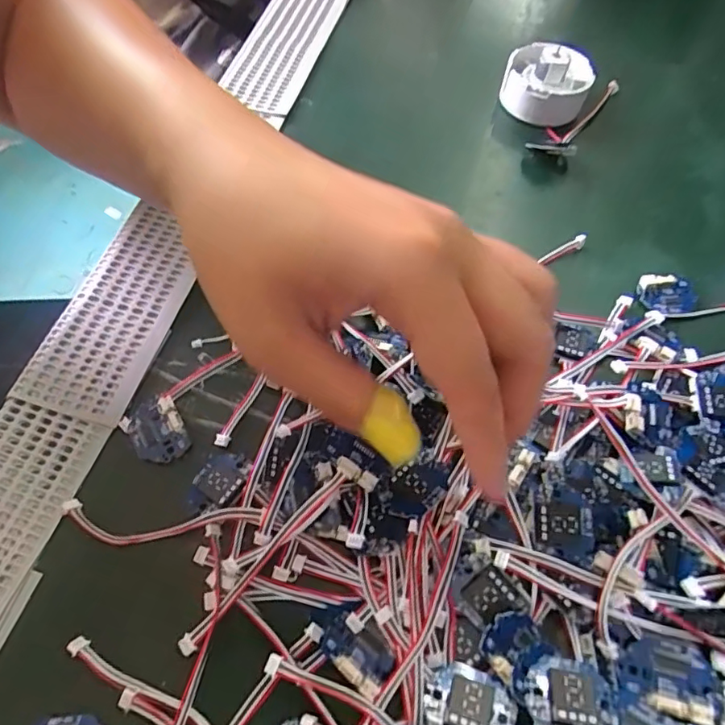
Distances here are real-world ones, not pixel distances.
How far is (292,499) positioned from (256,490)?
0.016 m

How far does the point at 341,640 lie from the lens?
0.199 metres

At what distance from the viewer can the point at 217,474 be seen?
8.93 inches

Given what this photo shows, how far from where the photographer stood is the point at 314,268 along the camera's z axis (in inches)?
5.74

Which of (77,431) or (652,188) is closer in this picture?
(77,431)

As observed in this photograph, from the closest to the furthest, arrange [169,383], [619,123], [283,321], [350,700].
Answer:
[283,321], [350,700], [169,383], [619,123]

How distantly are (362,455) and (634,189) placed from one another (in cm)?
24.5

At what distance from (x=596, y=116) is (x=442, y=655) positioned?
357 millimetres

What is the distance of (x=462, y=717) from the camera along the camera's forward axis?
0.176m

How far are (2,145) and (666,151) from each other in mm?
1585

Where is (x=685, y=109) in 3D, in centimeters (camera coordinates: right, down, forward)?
(21.7, -17.0, 36.2)

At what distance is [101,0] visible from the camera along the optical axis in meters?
0.241

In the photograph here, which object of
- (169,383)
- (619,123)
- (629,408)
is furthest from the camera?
(619,123)

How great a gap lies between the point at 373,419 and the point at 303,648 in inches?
3.86

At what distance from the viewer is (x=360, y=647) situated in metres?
0.197

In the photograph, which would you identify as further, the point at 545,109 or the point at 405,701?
the point at 545,109

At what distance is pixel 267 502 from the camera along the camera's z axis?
0.725 ft

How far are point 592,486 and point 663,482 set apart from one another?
28 mm

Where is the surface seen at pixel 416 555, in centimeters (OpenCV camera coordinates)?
(2.1, 7.3, 20.5)

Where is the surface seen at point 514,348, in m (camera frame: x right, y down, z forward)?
(0.045, -0.004, 0.158)

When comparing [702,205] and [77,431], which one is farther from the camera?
[702,205]

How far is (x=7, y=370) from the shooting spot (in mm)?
298

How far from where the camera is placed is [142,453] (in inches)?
9.16
